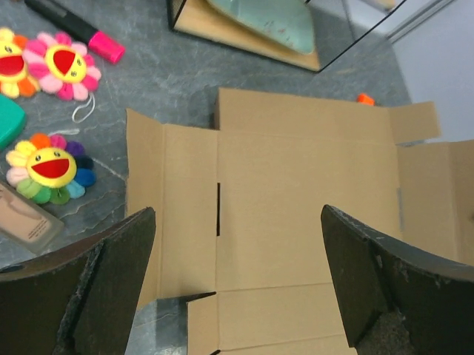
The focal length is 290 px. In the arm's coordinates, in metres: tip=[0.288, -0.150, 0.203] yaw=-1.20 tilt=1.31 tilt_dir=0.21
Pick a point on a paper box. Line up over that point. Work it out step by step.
Paper box: at (238, 191)
Going straight down, the gripper lands at: (146, 255)
Error right in the picture: about 0.087 m
Error up in the picture: about 0.075 m
Picture right, in the arm's axes = (cos(yaw), sin(yaw)) = (cos(-1.20), sin(-1.20)) = (0.362, -0.932)
Picture up, in the arm's axes = (-sin(yaw), cos(yaw)) = (0.932, 0.362)
Move = error right * picture right + error up * picture up = 0.087 * (0.362, -0.932) + 0.075 * (0.932, 0.362) = (0.101, -0.054) m
New position = tip + move = (0.288, -0.150) + (0.101, -0.054) = (0.389, -0.204) m
Distance to move = sqrt(0.101^2 + (-0.054)^2) = 0.115 m
Lined up already (within 0.02 m)? 0.115 >= 0.02, so no
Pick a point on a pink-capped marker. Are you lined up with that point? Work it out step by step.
Pink-capped marker: at (101, 44)
Going straight down, the gripper lands at: (146, 255)
Error right in the picture: about -0.085 m
Error up in the picture: about 0.229 m
Picture right, in the arm's axes = (cos(yaw), sin(yaw)) = (cos(-1.20), sin(-1.20)) = (0.362, -0.932)
Picture up, in the arm's axes = (-sin(yaw), cos(yaw)) = (0.932, 0.362)
Move = error right * picture right + error up * picture up = -0.085 * (0.362, -0.932) + 0.229 * (0.932, 0.362) = (0.183, 0.162) m
New position = tip + move = (0.288, -0.150) + (0.183, 0.162) = (0.471, 0.012) m
Distance to move = sqrt(0.183^2 + 0.162^2) = 0.244 m
Lined up (within 0.02 m)? 0.244 >= 0.02, so no
